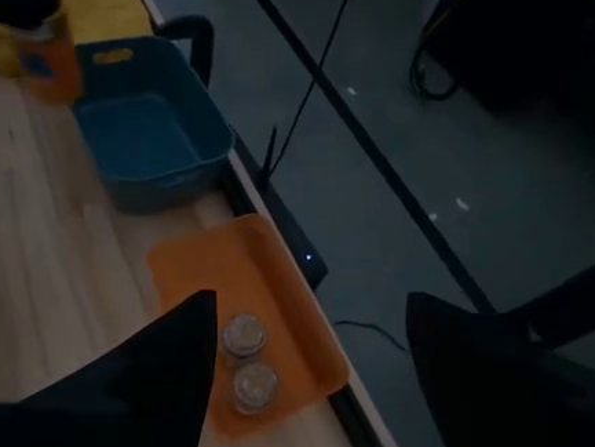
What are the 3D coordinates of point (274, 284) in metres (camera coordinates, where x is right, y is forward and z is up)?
(-0.024, 0.467, -0.064)

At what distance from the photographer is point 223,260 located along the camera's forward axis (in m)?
0.476

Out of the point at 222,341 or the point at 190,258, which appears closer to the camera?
the point at 222,341

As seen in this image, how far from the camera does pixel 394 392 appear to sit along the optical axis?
4.725 ft

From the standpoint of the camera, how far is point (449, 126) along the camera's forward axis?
2.337 m

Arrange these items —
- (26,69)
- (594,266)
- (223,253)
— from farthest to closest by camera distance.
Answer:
(594,266)
(223,253)
(26,69)

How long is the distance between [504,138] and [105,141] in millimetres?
2321

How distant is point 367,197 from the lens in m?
1.891

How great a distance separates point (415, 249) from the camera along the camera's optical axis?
5.920 feet

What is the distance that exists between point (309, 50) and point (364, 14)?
0.618m

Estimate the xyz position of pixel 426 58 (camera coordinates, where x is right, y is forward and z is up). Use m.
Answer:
(0.738, 2.638, 0.947)

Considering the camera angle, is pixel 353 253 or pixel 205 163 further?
pixel 353 253

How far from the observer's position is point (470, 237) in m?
1.926

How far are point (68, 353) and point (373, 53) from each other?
2.473m

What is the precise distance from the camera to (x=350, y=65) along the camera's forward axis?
240.5 cm

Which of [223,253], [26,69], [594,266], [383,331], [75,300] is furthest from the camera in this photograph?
[383,331]

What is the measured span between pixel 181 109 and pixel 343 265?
3.884 ft

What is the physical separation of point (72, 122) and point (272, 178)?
4.207 ft

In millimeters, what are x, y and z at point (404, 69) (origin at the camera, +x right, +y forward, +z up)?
(586, 2526, 847)

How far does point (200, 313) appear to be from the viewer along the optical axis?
0.297 feet

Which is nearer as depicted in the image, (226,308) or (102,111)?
(226,308)

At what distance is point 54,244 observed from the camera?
44.5cm

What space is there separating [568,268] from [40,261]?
6.942 ft
